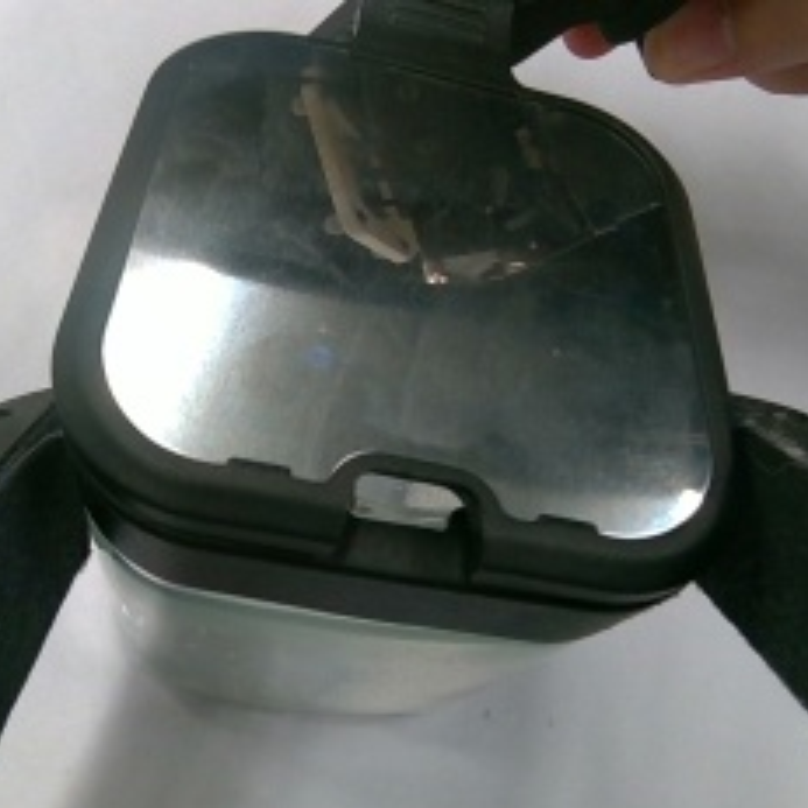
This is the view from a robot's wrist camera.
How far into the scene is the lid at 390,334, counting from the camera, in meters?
0.081 meters
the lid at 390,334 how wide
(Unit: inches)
2.8 inches
